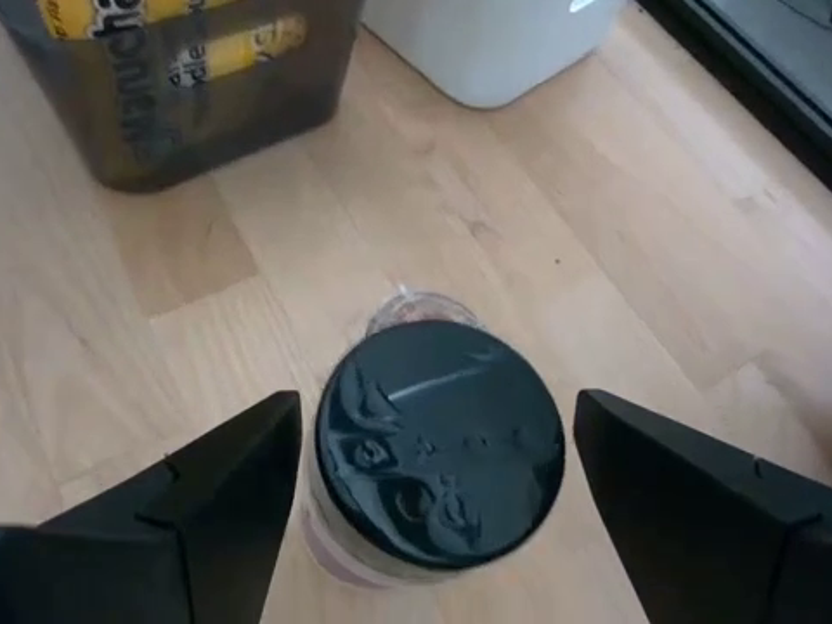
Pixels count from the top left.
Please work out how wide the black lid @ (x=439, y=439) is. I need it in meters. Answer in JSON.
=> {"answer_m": 0.041}
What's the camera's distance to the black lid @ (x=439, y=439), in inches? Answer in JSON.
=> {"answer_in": 3.6}
